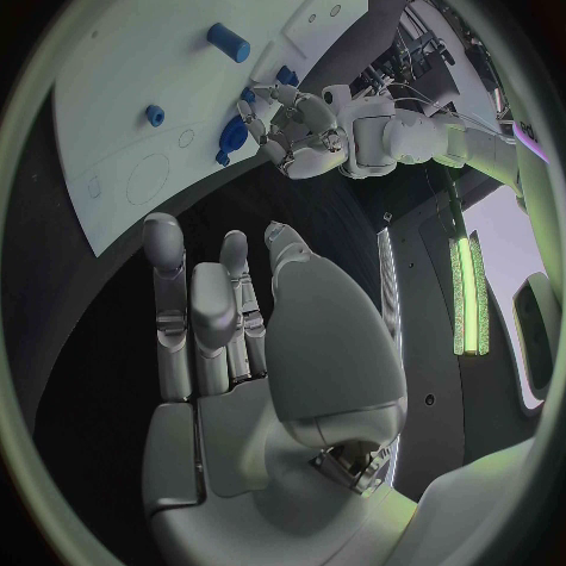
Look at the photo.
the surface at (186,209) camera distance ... 0.291 metres
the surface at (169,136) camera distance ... 0.125 metres
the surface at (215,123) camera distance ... 0.171 metres
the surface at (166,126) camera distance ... 0.110 metres
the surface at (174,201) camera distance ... 0.238 metres
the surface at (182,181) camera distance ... 0.207 metres
